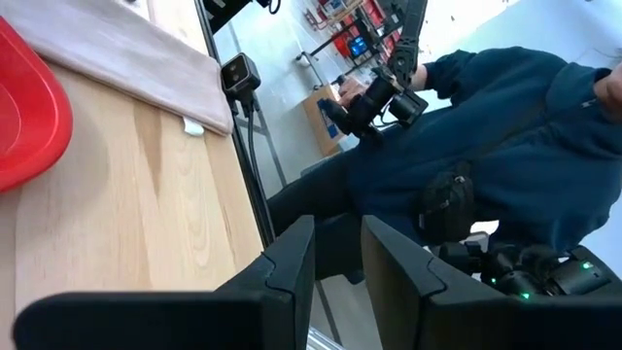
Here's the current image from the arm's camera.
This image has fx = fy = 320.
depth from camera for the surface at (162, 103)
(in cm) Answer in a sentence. I'd say 32.3cm.
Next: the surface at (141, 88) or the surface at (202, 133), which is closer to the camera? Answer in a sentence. The surface at (141, 88) is closer.
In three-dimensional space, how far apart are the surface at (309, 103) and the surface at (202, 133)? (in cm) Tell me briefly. Close to 327.7cm.
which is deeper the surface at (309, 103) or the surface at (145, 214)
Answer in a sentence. That would be the surface at (309, 103).
